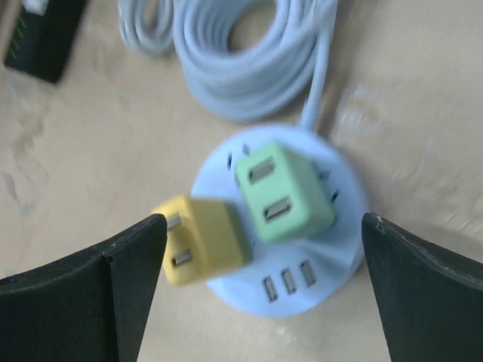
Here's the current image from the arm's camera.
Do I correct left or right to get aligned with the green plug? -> Right
